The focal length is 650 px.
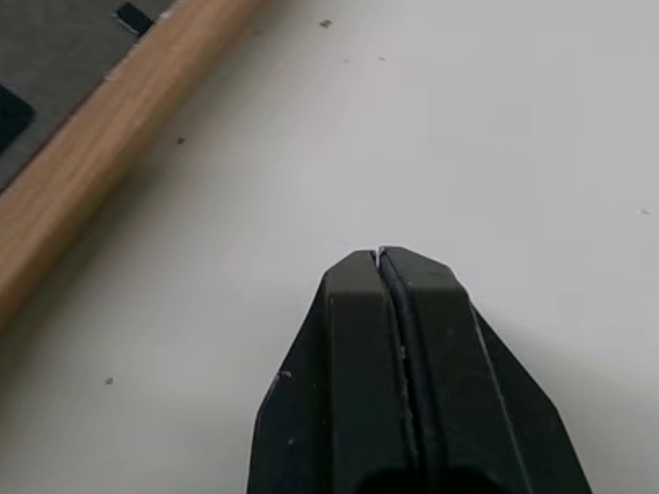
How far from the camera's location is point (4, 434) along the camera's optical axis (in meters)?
0.105

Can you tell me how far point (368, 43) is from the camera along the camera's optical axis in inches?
6.16

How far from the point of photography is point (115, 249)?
120 mm

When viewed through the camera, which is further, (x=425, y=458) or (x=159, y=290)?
(x=159, y=290)

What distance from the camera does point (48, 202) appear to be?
108mm

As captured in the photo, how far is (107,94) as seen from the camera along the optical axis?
0.113m

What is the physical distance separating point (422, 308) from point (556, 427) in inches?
0.71

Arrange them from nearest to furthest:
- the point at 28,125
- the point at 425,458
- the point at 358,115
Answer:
1. the point at 425,458
2. the point at 28,125
3. the point at 358,115

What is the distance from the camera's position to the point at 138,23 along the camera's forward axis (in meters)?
0.117

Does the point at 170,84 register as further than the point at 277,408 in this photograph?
Yes

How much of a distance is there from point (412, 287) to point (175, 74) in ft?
0.229

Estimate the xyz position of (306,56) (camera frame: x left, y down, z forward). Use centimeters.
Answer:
(0.5, -4.5, 15.0)

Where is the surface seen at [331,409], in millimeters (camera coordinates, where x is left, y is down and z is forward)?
(0, 16, 63)

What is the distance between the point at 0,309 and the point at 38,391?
1.6cm

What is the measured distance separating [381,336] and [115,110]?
7.0 cm

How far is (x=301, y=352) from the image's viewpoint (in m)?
0.074

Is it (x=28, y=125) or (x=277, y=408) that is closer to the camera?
(x=277, y=408)

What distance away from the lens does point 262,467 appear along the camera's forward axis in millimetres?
64

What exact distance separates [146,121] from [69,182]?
18 mm

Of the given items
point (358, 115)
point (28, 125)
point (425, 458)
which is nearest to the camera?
point (425, 458)

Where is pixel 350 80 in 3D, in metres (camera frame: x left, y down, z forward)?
(-0.005, -0.039, 0.151)

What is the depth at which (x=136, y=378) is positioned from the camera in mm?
113
